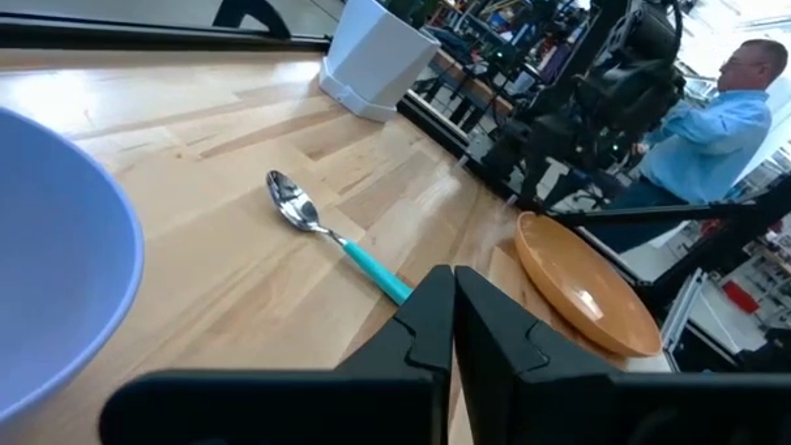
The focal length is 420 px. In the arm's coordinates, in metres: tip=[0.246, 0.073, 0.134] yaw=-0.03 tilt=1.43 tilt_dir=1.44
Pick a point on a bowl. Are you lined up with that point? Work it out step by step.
Bowl: at (71, 231)
Going straight down, the gripper lands: below the image
Gap right in the image ≈ -0.115 m
Gap up in the image ≈ 0.058 m
Image right, in the arm's axes = (cos(yaw), sin(yaw)) = (cos(-0.03), sin(-0.03)) = (1.000, -0.030)
Image up, in the arm's axes = (-sin(yaw), cos(yaw)) = (0.030, 1.000)
Move = gap right × image right + gap up × image up = -0.115 × (1.000, -0.030) + 0.058 × (0.030, 1.000) = (-0.113, 0.061) m
New position = tip + move = (0.246, 0.073) + (-0.113, 0.061) = (0.133, 0.134) m
Length of the move = √((-0.113)² + 0.061²) = 0.128 m
Lined up (within 0.02 m)? 0.128 ≥ 0.02, so no
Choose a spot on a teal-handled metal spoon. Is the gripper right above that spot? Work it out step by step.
Teal-handled metal spoon: at (294, 204)
Going straight down, the gripper lands: below the image
Gap right in the image ≈ -0.042 m
Gap up in the image ≈ 0.222 m
Image right, in the arm's axes = (cos(yaw), sin(yaw)) = (cos(-0.03), sin(-0.03)) = (1.000, -0.030)
Image up, in the arm's axes = (-sin(yaw), cos(yaw)) = (0.030, 1.000)
Move = gap right × image right + gap up × image up = -0.042 × (1.000, -0.030) + 0.222 × (0.030, 1.000) = (-0.035, 0.223) m
New position = tip + move = (0.246, 0.073) + (-0.035, 0.223) = (0.211, 0.296) m
Length of the move = √((-0.035)² + 0.223²) = 0.226 m
Lined up (within 0.02 m)? 0.226 ≥ 0.02, so no
